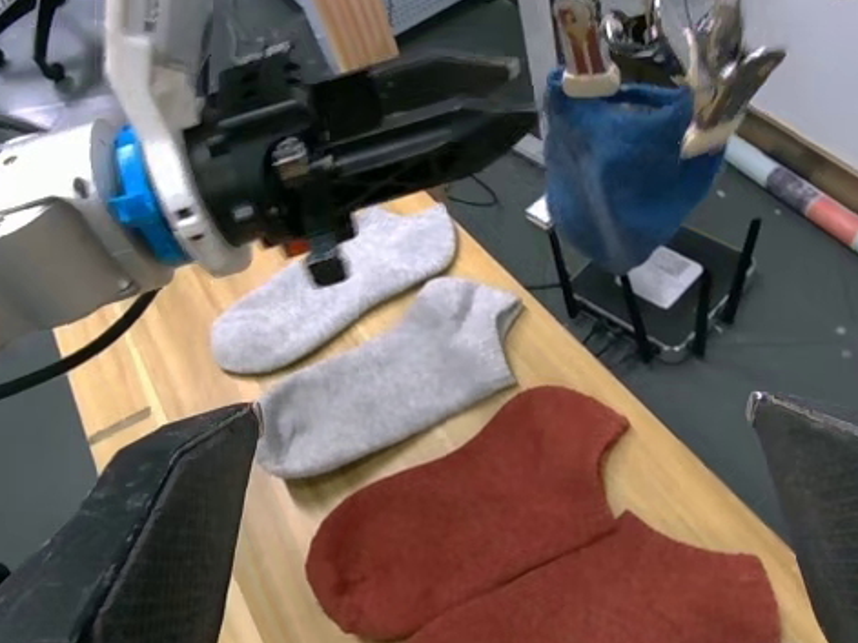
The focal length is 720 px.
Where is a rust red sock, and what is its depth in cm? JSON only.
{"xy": [456, 525], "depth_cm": 38.8}
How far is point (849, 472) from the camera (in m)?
0.082
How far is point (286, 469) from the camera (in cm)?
41.7
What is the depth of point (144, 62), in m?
0.215
